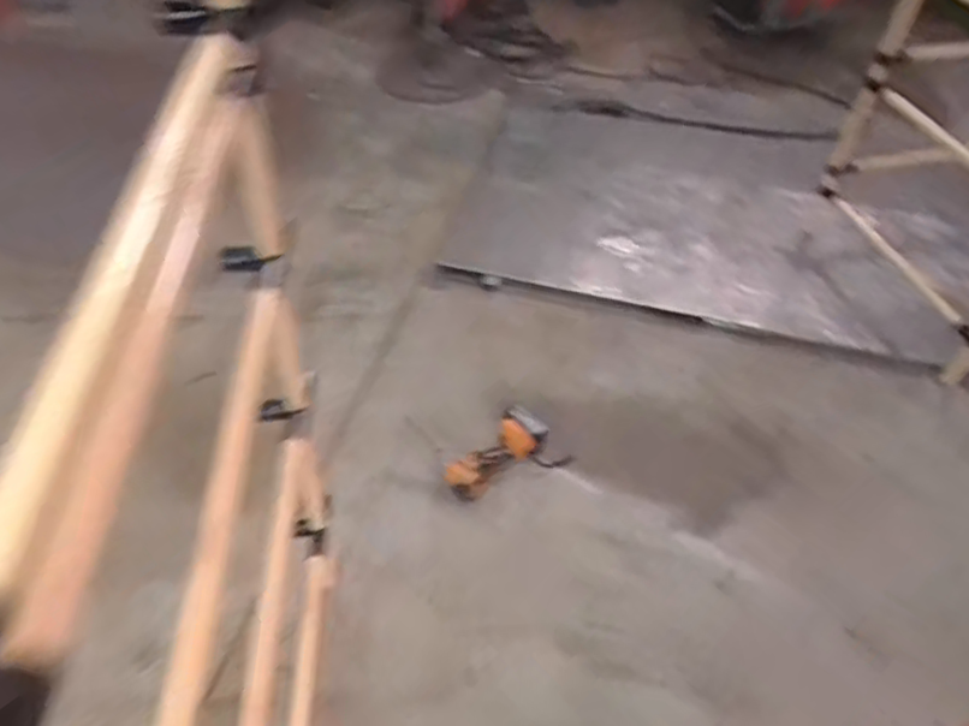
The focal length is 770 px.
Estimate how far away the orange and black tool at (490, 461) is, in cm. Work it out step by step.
Opposite edges: (455, 495), (538, 418)
Physical size across the line of sight ~ 25.1 cm
Size in the image = sqrt((538 - 455)**2 + (495 - 418)**2) = 113 px
Depth = focal length * physical size / size in the image = 770 * 25.1 / 113 = 171.0 cm
